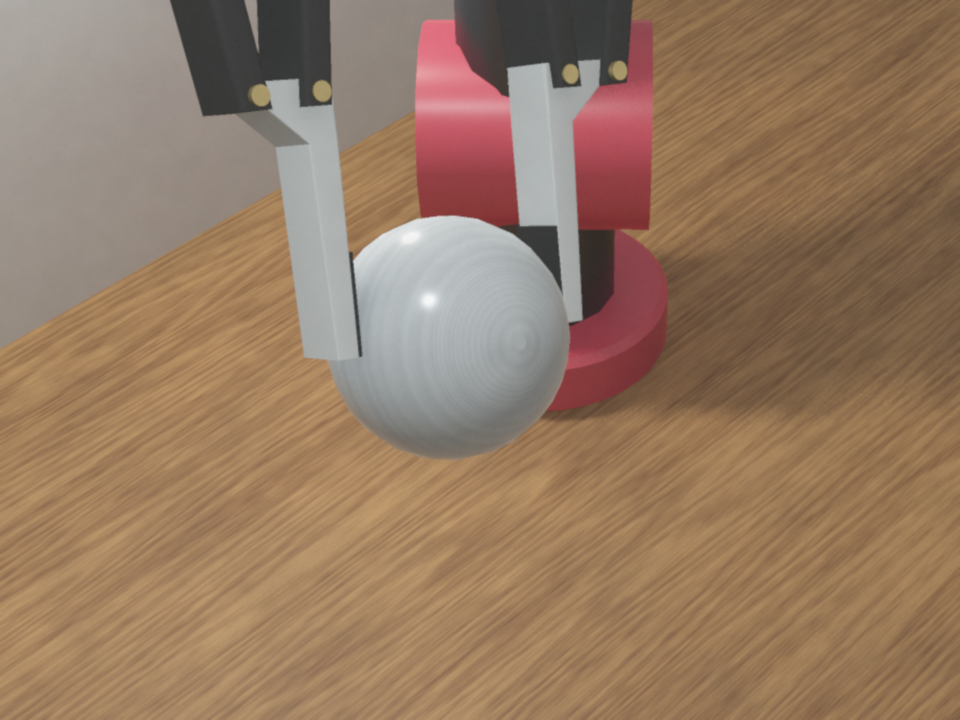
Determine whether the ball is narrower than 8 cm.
yes
